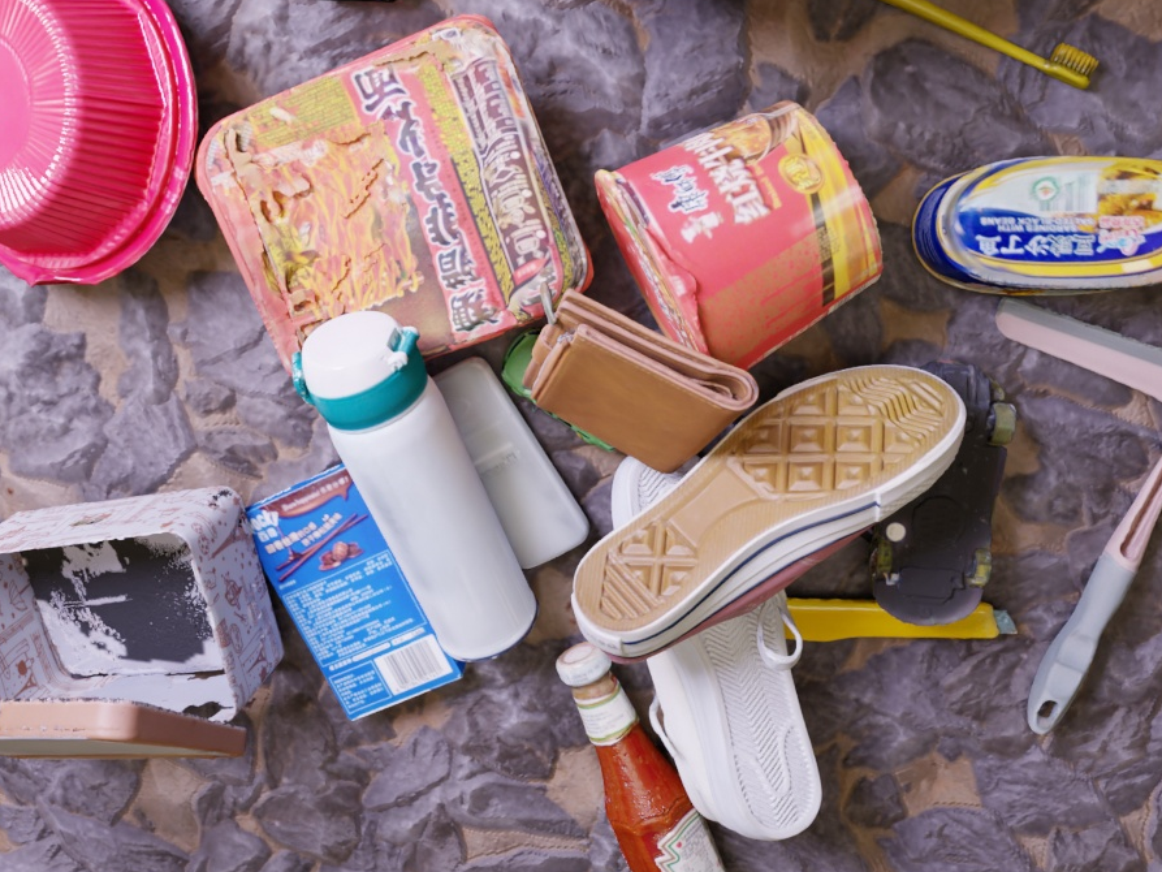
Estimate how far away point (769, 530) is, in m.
0.619
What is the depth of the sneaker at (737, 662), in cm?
73.5
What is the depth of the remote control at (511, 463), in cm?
73.5
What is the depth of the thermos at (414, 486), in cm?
68.0
